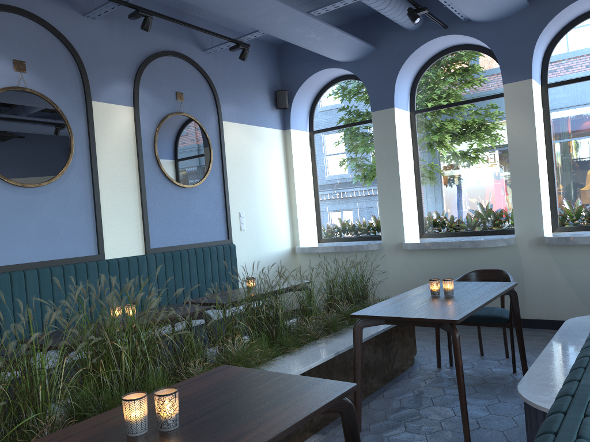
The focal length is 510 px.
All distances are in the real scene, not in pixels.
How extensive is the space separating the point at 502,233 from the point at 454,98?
179 cm

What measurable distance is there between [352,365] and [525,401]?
4.68ft

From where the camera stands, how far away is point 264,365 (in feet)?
10.6

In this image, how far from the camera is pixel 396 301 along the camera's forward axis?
11.8 feet

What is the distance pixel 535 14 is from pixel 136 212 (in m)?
4.66

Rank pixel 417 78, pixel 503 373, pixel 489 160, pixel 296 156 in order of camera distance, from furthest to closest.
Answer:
1. pixel 296 156
2. pixel 417 78
3. pixel 489 160
4. pixel 503 373

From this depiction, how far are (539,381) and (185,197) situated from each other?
4159mm

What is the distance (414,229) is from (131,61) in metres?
3.94

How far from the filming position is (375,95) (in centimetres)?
651

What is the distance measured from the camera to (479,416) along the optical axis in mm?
3353

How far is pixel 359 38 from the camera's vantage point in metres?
6.60

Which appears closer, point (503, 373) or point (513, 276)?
point (503, 373)

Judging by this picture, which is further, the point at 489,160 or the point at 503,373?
the point at 489,160

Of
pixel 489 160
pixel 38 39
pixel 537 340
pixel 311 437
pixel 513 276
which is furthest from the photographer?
pixel 489 160

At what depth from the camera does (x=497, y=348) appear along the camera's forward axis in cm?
489

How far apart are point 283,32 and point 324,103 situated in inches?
86.8

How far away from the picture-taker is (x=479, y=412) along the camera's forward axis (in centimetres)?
342

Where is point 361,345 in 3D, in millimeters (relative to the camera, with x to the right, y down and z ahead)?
(426, 796, 3274)

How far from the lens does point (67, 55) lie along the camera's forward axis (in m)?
4.72

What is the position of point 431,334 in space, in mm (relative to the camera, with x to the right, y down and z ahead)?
(1507, 1253, 5626)

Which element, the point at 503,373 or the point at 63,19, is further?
the point at 63,19

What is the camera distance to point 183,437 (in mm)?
1564

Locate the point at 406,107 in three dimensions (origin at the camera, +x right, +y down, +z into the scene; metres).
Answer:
(1.45, -1.48, 6.66)
